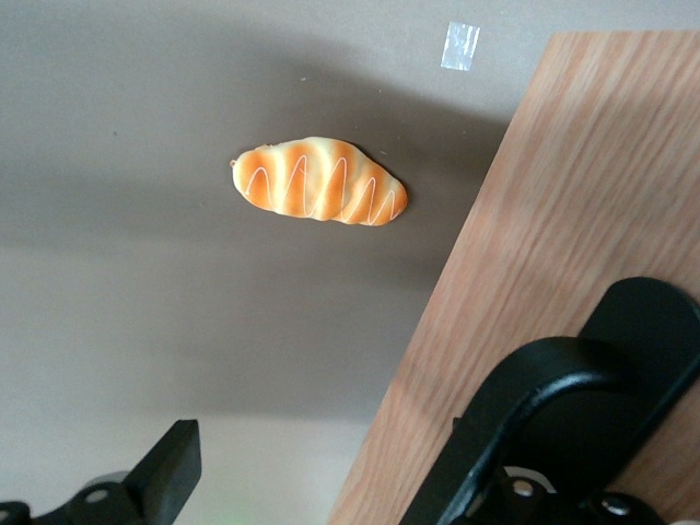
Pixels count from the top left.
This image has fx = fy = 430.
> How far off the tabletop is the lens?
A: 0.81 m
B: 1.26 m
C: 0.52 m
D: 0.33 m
D
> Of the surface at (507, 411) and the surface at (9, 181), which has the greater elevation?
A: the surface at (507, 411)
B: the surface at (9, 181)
A
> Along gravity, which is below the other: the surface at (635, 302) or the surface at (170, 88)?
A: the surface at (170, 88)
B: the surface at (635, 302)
A
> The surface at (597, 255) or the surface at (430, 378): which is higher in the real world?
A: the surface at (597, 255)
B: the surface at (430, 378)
A
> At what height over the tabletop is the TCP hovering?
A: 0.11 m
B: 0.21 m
B
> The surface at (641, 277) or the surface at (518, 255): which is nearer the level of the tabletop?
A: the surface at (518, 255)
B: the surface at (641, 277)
A
